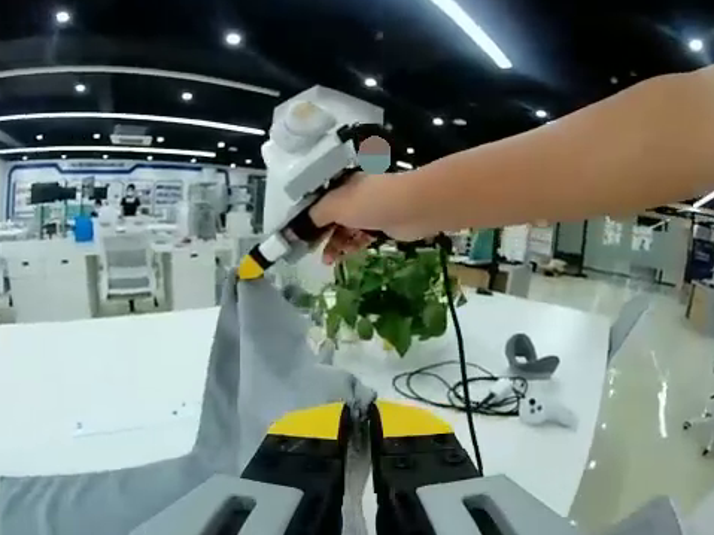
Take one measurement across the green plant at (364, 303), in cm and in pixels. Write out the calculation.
Physical size ≈ 35.3 cm
Endpoints: (313, 305), (446, 301)
Apparent size = √((446 - 313)² + (305 - 301)²) = 133 px
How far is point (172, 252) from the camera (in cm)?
228.8
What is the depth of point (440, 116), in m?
4.325
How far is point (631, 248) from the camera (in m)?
4.921
